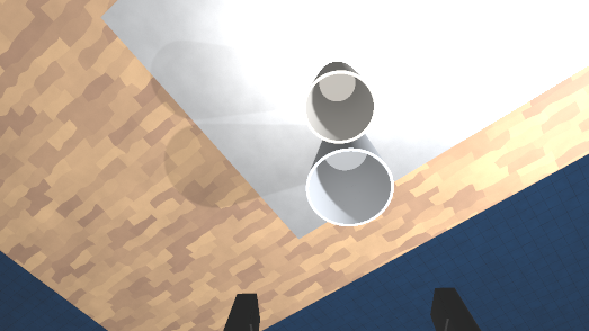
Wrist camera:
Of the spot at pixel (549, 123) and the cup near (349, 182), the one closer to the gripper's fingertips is the cup near (349, 182).
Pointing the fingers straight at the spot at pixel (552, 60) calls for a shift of 10.3 inches to the right and 0.8 inches up.
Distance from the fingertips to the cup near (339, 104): 13.6 inches.
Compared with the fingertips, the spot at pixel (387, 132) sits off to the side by 3.3 inches to the right.
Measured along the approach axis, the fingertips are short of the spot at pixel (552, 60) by 13.7 inches.
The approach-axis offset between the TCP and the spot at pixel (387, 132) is 13.9 inches.
